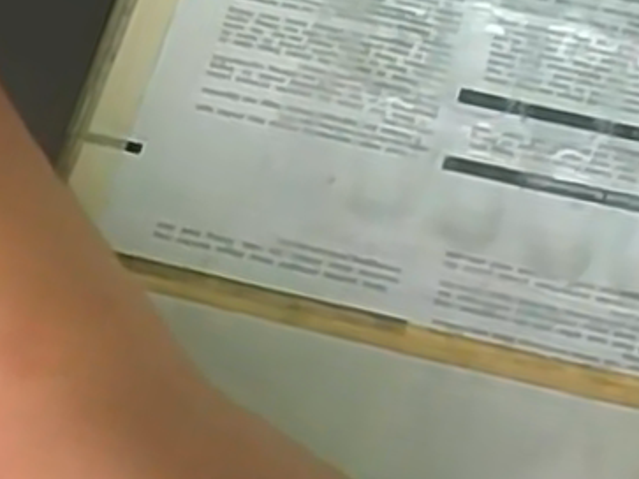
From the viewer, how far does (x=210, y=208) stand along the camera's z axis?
0.29 meters

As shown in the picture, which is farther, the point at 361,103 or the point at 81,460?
the point at 361,103

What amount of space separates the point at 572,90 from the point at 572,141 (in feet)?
0.05

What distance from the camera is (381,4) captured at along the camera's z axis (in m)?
0.32

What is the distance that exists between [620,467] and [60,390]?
0.420 ft

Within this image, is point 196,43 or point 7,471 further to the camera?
point 196,43

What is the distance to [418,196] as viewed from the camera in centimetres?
29.8

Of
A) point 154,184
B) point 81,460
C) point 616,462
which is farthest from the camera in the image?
point 154,184

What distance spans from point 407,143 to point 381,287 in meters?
0.04

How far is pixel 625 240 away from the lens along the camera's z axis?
0.969ft

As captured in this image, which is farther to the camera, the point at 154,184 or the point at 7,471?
the point at 154,184

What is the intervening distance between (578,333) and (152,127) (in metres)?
0.12

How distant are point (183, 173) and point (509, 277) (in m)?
0.08

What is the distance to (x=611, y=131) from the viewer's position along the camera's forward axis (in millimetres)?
309

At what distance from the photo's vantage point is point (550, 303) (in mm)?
287

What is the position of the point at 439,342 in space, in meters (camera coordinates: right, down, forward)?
(0.027, 0.024, 0.281)

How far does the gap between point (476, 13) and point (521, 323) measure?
86mm

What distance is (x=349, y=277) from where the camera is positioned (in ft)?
0.94

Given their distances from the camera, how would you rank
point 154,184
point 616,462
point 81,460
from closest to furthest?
point 81,460 → point 616,462 → point 154,184

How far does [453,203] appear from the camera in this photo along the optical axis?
0.30 metres

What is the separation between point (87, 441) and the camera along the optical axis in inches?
7.96

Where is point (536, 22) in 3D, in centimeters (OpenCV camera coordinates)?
(5.6, -5.7, 32.1)

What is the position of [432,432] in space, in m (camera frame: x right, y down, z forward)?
(0.025, 0.043, 0.273)
